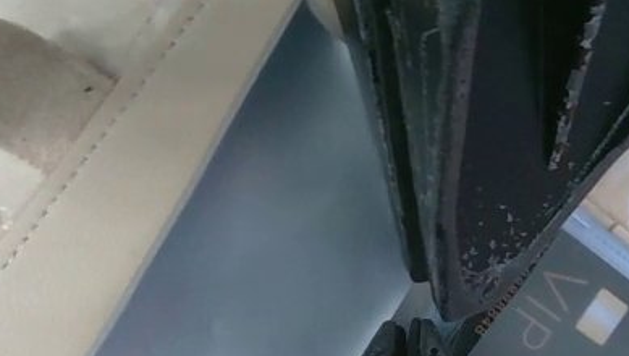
If you stretched a string from pixel (544,288) straight to pixel (623,240), how long would it be (mm)?
24mm
If you stretched a string from pixel (104,104) straight to pixel (498,219), how long would it be (mm)?
77mm
If you stretched a string from pixel (455,99) straight to pixel (592,355), how long would it be (mm)?
94mm
